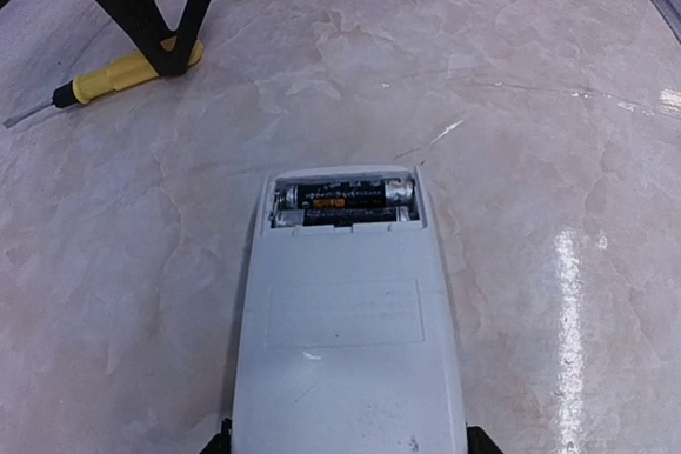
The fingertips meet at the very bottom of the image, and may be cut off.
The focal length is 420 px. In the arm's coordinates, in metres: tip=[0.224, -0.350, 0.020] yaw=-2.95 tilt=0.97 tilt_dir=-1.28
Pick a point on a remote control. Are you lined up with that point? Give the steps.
Remote control: at (346, 351)
Where the gripper would land if lowered straight down: (346, 452)
Offset right in the image ≈ 0.001 m
Offset up in the image ≈ 0.023 m
Image right, in the arm's axes = (cos(yaw), sin(yaw)) = (cos(-2.95), sin(-2.95)) = (-0.982, -0.190)
Image up, in the arm's axes = (-sin(yaw), cos(yaw)) = (0.190, -0.982)
Move = offset right · image right + offset up · image up = 0.001 · (-0.982, -0.190) + 0.023 · (0.190, -0.982) = (0.003, -0.023) m
New position = tip + move = (0.224, -0.350) + (0.003, -0.023) = (0.227, -0.373) m
Distance to move = √(0.003² + (-0.023)²) = 0.023 m
Lined up (within 0.02 m)? 0.023 ≥ 0.02, so no
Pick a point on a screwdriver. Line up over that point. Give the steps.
Screwdriver: at (122, 72)
Where the gripper would land if lowered straight down: (346, 452)
Offset right in the image ≈ -0.123 m
Offset up in the image ≈ 0.184 m
Image right, in the arm's axes = (cos(yaw), sin(yaw)) = (cos(-2.95), sin(-2.95)) = (-0.982, -0.190)
Image up, in the arm's axes = (-sin(yaw), cos(yaw)) = (0.190, -0.982)
Move = offset right · image right + offset up · image up = -0.123 · (-0.982, -0.190) + 0.184 · (0.190, -0.982) = (0.156, -0.157) m
New position = tip + move = (0.224, -0.350) + (0.156, -0.157) = (0.380, -0.507) m
Distance to move = √(0.156² + (-0.157)²) = 0.221 m
Already lined up (within 0.02 m)? 0.221 ≥ 0.02, so no
